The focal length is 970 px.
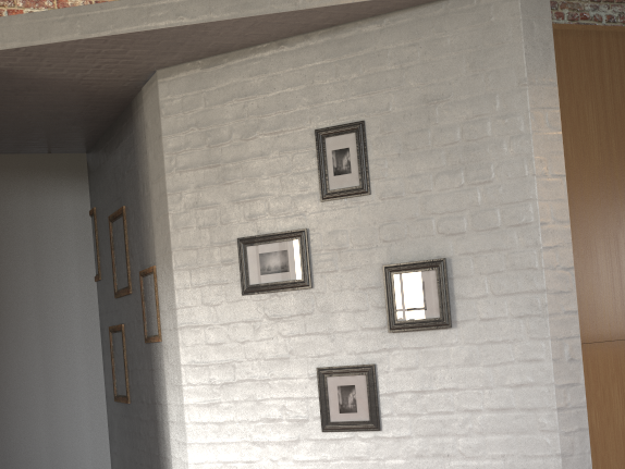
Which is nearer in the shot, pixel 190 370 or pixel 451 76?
pixel 451 76

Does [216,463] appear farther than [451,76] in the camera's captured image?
Yes

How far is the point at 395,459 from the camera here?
4838 millimetres

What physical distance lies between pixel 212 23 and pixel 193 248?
125 centimetres

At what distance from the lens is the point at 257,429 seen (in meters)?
5.18

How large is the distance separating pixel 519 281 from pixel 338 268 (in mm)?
939

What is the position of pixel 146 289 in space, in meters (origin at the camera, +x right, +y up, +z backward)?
(-1.06, -0.35, -6.13)

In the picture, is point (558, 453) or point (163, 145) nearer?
point (558, 453)

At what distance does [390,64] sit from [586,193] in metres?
1.49

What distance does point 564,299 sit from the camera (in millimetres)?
4621

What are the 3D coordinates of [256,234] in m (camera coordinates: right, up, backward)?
(-0.31, 0.00, -5.25)

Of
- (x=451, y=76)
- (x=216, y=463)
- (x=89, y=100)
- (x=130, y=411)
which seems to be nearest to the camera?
(x=451, y=76)

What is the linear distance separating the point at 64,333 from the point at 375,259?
3419mm

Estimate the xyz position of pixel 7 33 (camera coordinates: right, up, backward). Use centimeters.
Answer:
(-156, 103, -496)

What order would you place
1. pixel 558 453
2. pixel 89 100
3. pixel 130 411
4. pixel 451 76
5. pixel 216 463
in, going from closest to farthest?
1. pixel 558 453
2. pixel 451 76
3. pixel 216 463
4. pixel 89 100
5. pixel 130 411

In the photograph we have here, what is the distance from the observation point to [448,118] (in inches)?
190

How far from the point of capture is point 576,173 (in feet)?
18.5

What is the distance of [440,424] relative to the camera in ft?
15.6

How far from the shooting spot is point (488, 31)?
478 cm

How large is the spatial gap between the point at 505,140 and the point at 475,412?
51.8 inches

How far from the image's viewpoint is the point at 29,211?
24.5 ft

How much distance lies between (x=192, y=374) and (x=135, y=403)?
136cm

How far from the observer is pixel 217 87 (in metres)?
5.40
